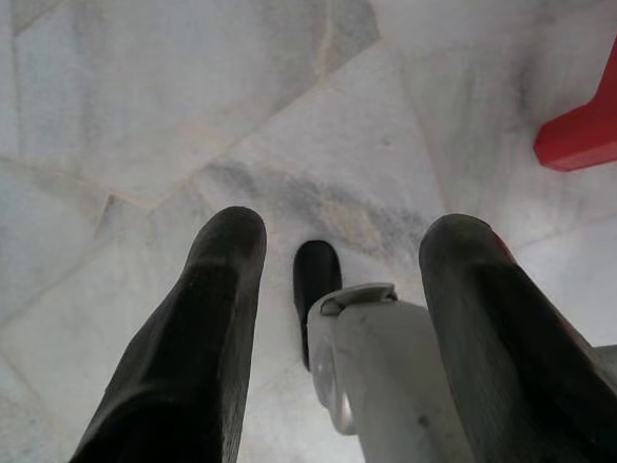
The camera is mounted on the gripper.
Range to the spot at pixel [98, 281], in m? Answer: 0.648 m
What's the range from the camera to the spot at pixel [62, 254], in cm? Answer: 64.8 cm
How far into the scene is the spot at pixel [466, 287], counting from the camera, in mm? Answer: 77 mm
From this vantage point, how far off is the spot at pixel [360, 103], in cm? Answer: 64.2 cm
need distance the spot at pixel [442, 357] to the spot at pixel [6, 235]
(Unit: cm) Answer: 73.8 cm
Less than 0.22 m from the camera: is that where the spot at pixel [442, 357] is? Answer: yes
